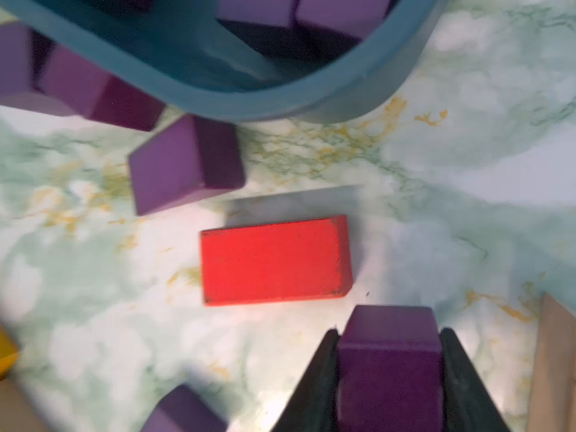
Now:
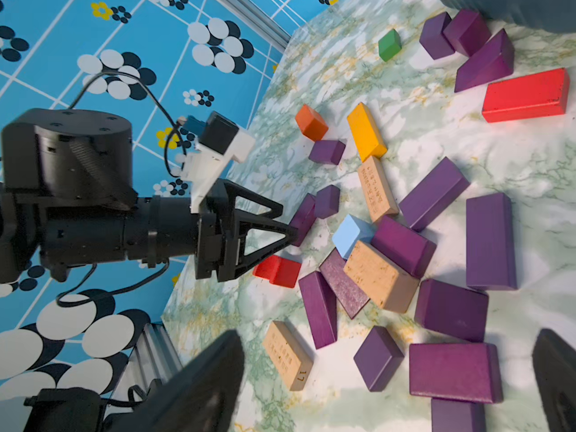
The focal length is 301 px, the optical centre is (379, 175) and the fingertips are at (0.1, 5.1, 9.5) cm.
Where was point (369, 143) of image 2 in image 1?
out of view
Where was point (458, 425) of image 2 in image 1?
out of view
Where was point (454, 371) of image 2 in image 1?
out of view
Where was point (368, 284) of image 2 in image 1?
out of view
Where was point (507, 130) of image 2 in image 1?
[266, 312]
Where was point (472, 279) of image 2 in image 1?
out of view
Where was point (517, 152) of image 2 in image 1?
[293, 357]
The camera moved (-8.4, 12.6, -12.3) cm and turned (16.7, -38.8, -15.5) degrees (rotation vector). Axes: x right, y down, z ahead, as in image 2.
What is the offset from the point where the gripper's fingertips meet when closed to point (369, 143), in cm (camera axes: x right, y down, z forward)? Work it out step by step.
In image 1: out of view, so can't triangulate
Estimated depth: about 33.6 cm
Right of the camera: about -1.2 cm
Down from the camera: about -3.4 cm
From the fingertips = (right, down, depth) - fingertips = (-1.2, -3.4, 33.6) - (0.1, 5.1, 9.5) = (-1.3, -8.5, 24.1) cm
Between the fingers? no
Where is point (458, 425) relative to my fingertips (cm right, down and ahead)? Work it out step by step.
In image 1: out of view, so can't triangulate
Estimated depth: about 17.0 cm
Right of the camera: about 4.4 cm
Down from the camera: about 13.2 cm
From the fingertips = (right, down, depth) - fingertips = (4.4, 13.2, 17.0) - (0.1, 5.1, 9.5) = (4.3, 8.1, 7.5) cm
Between the fingers? no
